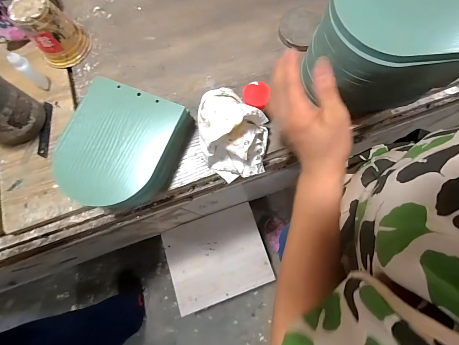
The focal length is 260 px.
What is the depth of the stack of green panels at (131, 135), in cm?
39.0
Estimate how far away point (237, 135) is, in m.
0.340
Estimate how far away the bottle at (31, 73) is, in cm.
43.4
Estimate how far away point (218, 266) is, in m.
0.974
